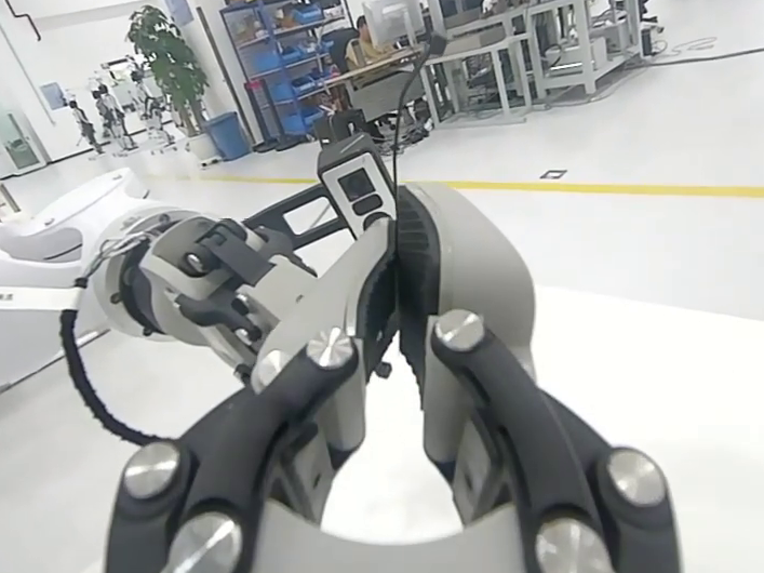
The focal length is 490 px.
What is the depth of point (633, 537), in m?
0.06
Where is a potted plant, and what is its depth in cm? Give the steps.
Location: (158, 39)
Edge pixels: (139, 10), (205, 119)
Span in pixels = sqrt((205 - 139)^2 + (119 - 10)^2) = 127 px
Physical span ≈ 125.0 cm
Depth = focal length * physical span / span in pixels = 490 * 125.0 / 127 = 482.3 cm
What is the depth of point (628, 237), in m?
1.96
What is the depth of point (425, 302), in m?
0.10
